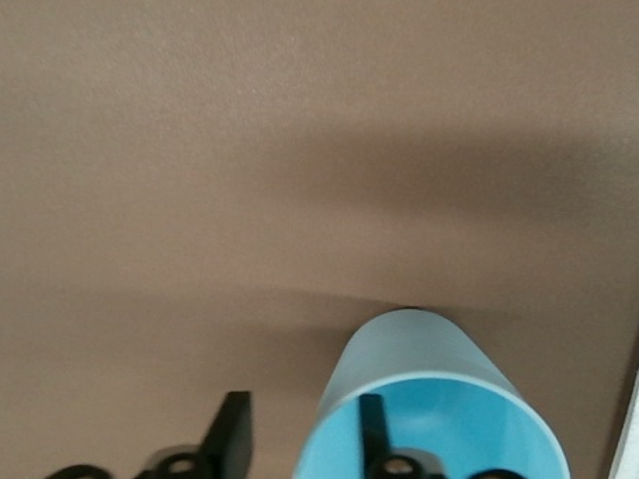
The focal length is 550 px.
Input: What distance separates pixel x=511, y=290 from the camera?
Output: Estimated at 218 mm.
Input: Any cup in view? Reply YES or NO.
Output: YES
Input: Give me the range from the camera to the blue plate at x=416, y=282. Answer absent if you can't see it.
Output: absent
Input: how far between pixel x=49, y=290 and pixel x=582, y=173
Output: ~222 mm
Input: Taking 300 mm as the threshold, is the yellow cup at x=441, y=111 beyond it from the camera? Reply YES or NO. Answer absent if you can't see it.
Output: absent
